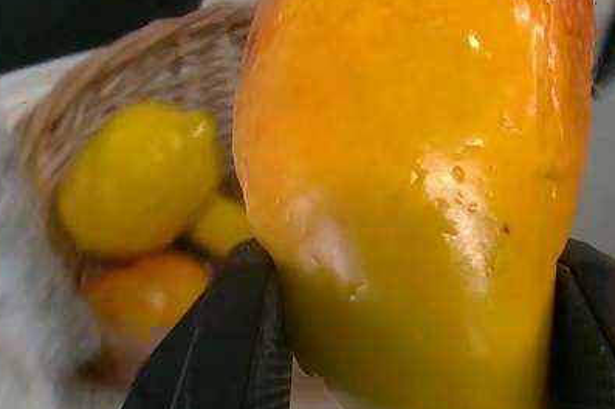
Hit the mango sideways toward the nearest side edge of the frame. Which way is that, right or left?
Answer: right
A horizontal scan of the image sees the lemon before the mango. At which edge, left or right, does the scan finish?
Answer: right
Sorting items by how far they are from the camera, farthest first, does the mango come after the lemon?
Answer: yes
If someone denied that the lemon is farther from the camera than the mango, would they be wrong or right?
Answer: wrong
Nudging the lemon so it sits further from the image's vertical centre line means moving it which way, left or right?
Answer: left
